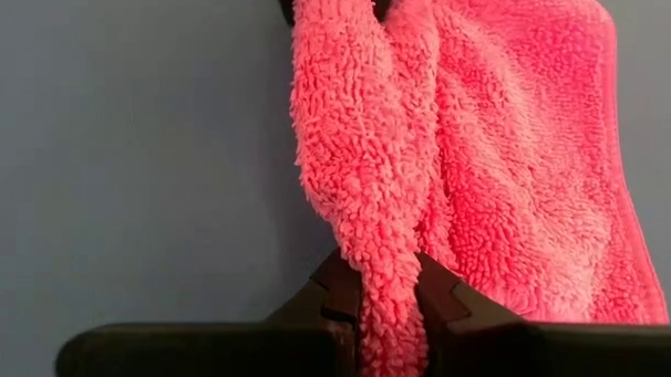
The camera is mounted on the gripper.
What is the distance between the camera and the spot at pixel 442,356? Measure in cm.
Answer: 6.2 centimetres
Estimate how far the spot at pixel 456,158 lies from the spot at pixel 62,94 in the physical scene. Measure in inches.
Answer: 5.2 inches
